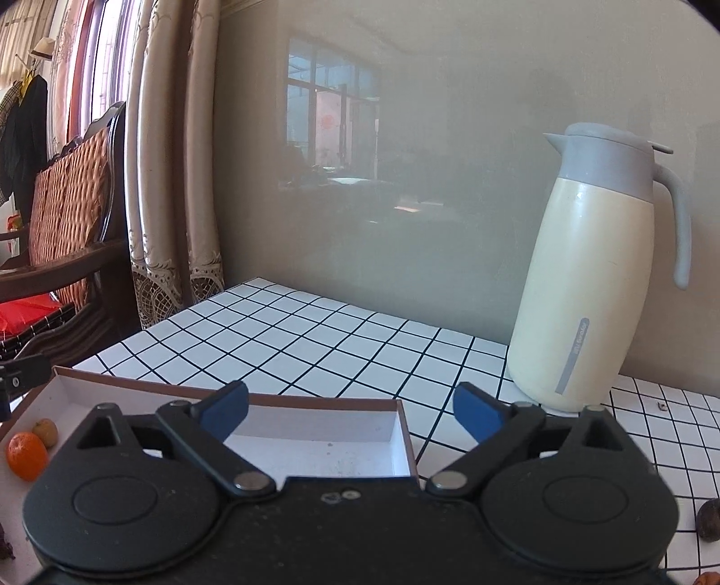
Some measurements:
range delta the spot at pixel (186, 255) minus the spot at pixel (366, 423) (mm) = 323
the spot at pixel (433, 121)-the spot at pixel (381, 272) closer to camera = spot at pixel (433, 121)
nearer the camera, the spot at pixel (440, 407) or the spot at pixel (417, 160) = spot at pixel (440, 407)
depth reading for the spot at pixel (490, 336) (mm) = 431
measured distance the spot at pixel (381, 272) to the spot at pixel (440, 407) (mm) = 238
est. distance the spot at pixel (417, 160) to the spot at pixel (433, 121) (mm) = 57
